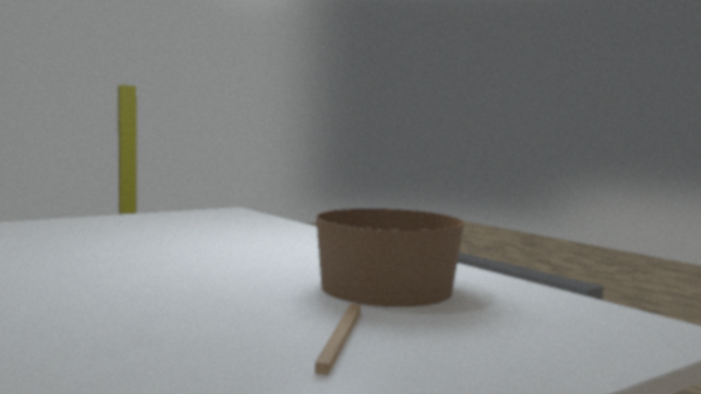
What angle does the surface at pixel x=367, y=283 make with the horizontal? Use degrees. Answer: 84 degrees
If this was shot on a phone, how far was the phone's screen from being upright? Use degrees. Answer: 7 degrees
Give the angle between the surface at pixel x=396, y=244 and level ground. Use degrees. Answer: 85 degrees
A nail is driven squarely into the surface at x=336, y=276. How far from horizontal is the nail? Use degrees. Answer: 6 degrees
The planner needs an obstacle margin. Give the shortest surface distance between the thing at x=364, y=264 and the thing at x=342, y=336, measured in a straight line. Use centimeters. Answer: 5 centimetres
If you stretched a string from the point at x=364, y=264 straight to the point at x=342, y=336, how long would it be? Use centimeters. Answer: 20 centimetres
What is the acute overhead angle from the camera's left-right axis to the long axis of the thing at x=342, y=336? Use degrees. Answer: 81 degrees
